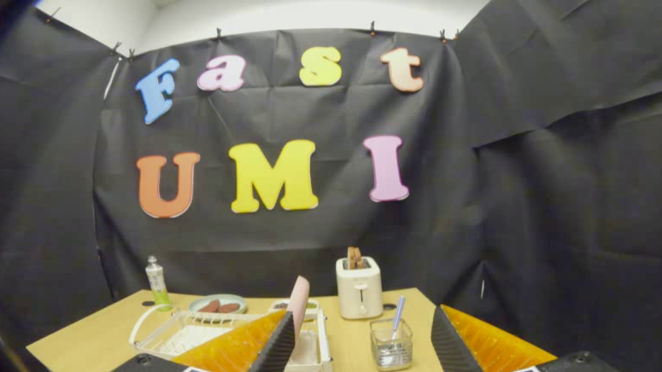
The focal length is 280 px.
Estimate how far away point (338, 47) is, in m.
1.11
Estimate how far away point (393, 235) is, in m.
1.13
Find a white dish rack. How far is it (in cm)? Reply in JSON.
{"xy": [179, 329], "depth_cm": 53.5}
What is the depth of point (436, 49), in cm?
119.9
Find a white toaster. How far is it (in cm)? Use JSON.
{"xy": [359, 287], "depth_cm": 74.1}
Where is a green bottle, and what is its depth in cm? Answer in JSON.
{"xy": [157, 283], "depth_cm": 67.8}
